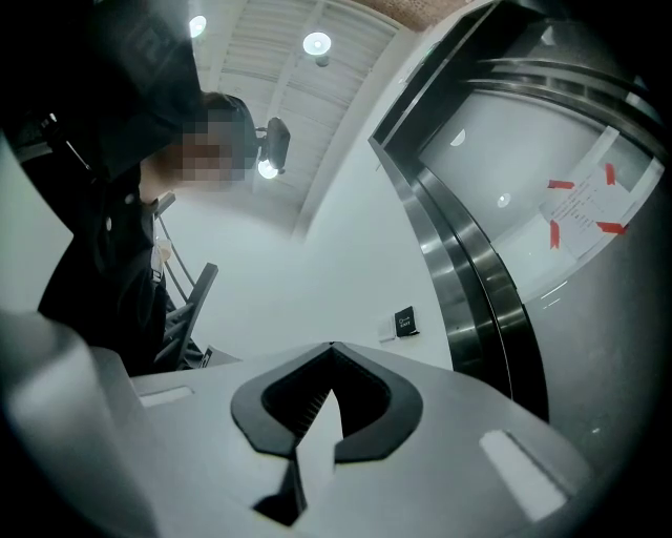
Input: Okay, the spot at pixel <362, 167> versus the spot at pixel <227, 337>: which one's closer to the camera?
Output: The spot at pixel <362, 167>.
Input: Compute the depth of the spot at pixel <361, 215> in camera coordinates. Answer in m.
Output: 1.21 m.
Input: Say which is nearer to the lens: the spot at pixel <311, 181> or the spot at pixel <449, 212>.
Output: The spot at pixel <449, 212>.
